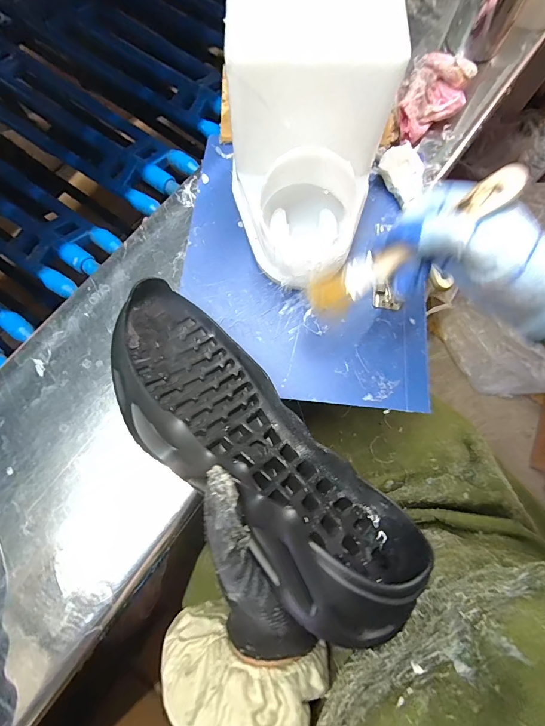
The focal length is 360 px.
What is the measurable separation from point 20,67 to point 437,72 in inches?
21.87

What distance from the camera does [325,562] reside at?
21.8 centimetres

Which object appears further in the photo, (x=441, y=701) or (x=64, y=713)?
(x=64, y=713)

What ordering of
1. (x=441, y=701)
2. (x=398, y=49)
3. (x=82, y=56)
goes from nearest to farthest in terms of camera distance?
1. (x=441, y=701)
2. (x=398, y=49)
3. (x=82, y=56)

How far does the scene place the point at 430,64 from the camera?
0.43 metres

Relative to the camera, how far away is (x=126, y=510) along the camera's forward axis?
32.0 centimetres

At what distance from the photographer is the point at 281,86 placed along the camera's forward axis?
0.871 feet

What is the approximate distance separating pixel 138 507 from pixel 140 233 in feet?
0.93

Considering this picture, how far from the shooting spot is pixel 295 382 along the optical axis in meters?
0.35

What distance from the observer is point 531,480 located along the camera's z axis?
1063 mm

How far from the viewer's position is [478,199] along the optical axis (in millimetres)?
237

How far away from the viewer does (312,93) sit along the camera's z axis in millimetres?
269

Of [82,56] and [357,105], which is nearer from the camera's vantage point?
[357,105]

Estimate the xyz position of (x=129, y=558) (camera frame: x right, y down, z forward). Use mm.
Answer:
(-122, 167, 308)

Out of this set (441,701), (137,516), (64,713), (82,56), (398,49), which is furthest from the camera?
(64,713)

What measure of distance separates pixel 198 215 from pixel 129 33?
0.35 metres

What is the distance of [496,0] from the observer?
0.43 meters

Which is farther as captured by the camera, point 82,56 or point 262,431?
point 82,56

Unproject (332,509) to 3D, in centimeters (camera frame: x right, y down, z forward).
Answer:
(4.5, 11.0, 27.1)

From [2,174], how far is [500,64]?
0.73 m

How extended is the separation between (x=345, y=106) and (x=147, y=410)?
27.4 centimetres

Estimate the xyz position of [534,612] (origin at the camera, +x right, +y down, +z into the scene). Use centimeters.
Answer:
(12.5, 11.9, 17.3)

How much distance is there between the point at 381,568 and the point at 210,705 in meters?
0.14
